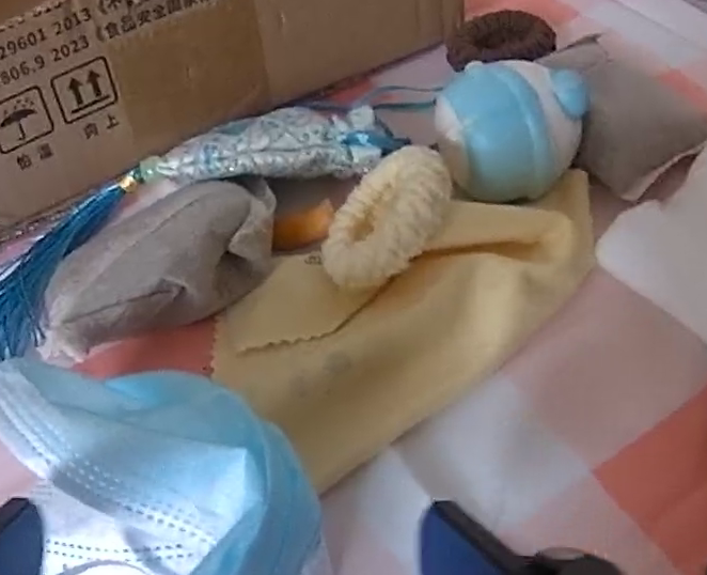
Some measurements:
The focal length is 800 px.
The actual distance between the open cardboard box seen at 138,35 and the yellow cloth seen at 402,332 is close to one hundred thirty-three millimetres.
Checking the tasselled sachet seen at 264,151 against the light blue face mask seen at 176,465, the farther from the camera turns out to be the tasselled sachet.
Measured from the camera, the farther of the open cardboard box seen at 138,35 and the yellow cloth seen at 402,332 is the open cardboard box.
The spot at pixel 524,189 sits two hundred fifty-two millimetres from the camera.
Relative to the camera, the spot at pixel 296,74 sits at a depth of two hundred ninety-eight millimetres.
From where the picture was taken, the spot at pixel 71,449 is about one hundred fifty-two millimetres away.
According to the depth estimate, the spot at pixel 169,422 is one hundred fifty-four millimetres from the camera.
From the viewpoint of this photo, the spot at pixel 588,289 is two hundred thirty-eight millimetres away.
